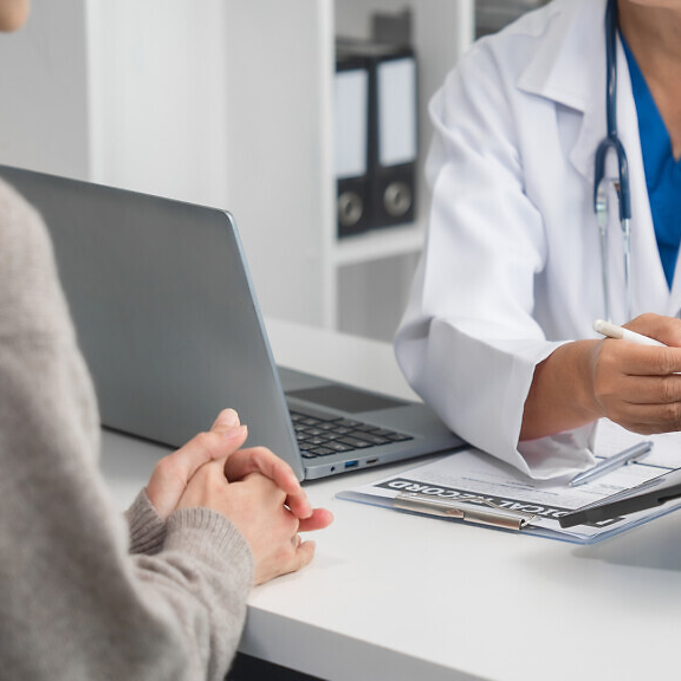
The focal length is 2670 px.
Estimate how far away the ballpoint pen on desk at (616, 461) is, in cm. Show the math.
Opposite edges: (568, 484), (653, 444)
Physical size ≈ 7.2 cm
Apparent size = sqrt((653 - 568)^2 + (484 - 444)^2) = 94 px
Depth = focal length * physical size / apparent size = 2670 * 7.2 / 94 = 204.5 cm
